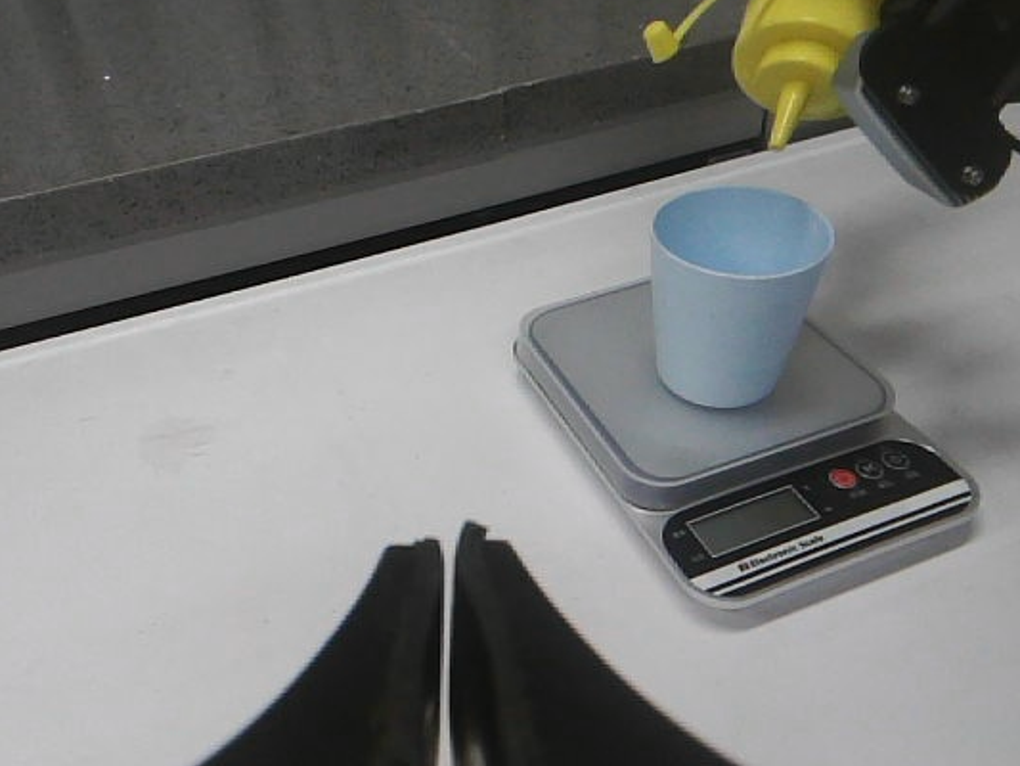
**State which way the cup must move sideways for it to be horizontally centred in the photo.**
left

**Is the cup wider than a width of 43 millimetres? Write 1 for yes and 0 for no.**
1

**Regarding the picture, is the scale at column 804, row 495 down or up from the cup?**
down

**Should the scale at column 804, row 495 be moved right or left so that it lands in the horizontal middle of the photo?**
left

